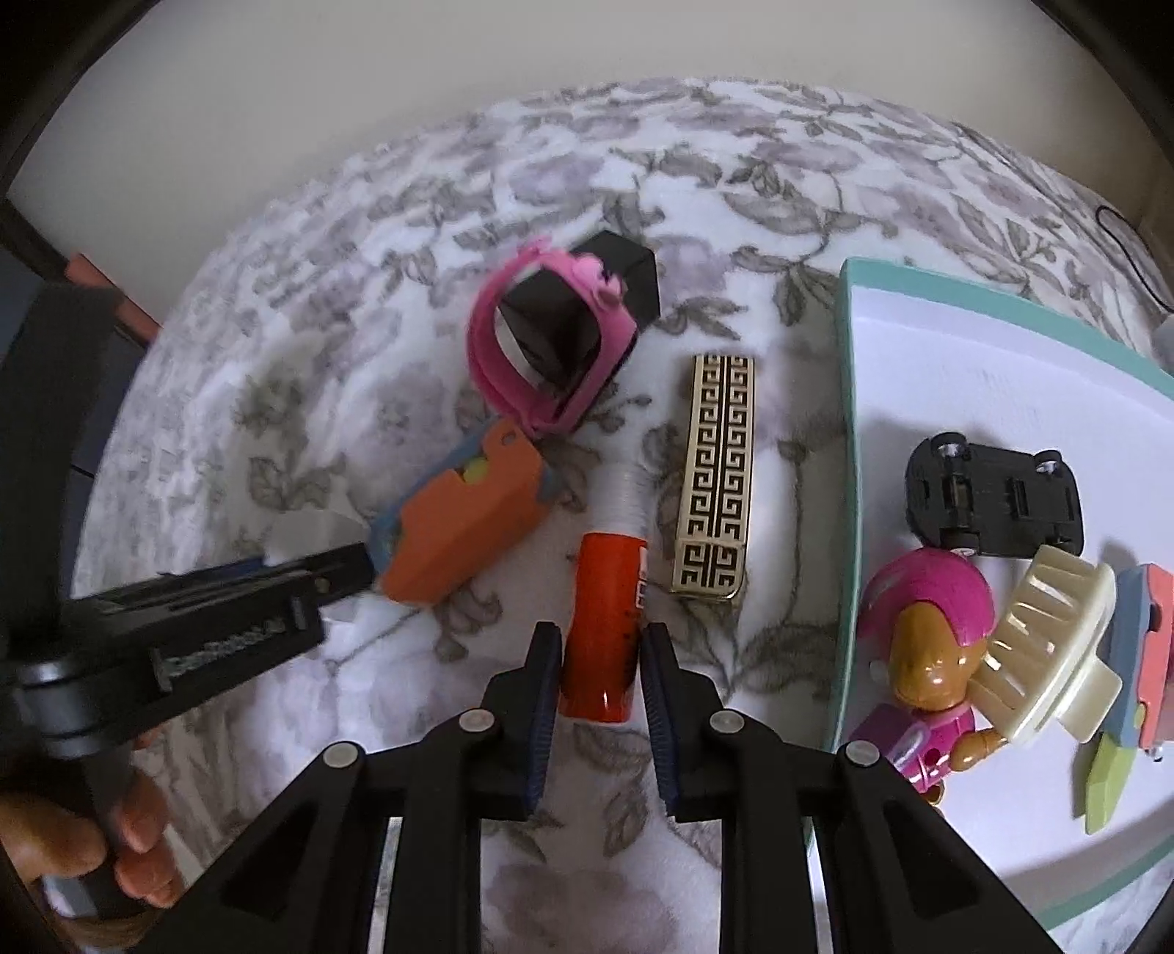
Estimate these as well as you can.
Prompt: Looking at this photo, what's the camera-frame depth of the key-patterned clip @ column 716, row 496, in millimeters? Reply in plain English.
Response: The distance between the lens and the key-patterned clip @ column 716, row 496 is 128 mm.

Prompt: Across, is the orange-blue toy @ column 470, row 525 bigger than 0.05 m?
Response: no

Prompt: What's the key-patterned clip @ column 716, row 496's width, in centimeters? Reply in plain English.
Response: The key-patterned clip @ column 716, row 496 is roughly 2.1 cm across.

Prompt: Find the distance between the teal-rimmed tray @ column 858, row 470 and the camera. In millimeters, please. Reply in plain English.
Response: In camera coordinates, the teal-rimmed tray @ column 858, row 470 has a depth of 102 mm.

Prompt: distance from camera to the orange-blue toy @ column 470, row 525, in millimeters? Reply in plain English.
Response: The orange-blue toy @ column 470, row 525 has a depth from the camera of 137 mm.

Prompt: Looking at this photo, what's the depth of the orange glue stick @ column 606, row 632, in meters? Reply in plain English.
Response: The distance between the lens and the orange glue stick @ column 606, row 632 is 0.111 m.

